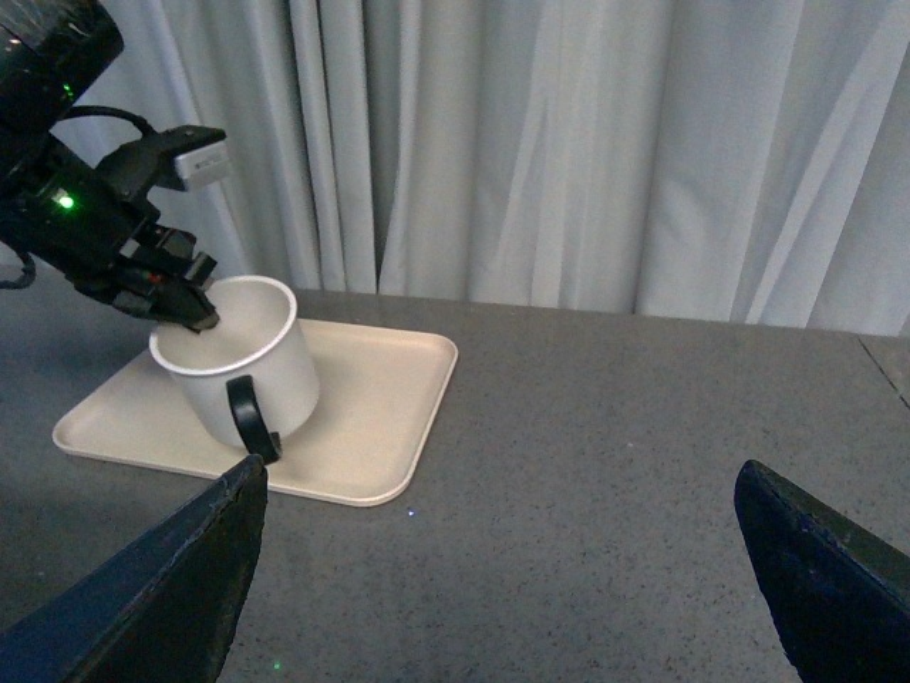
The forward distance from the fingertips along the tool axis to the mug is 23.2 cm.
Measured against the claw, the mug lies left.
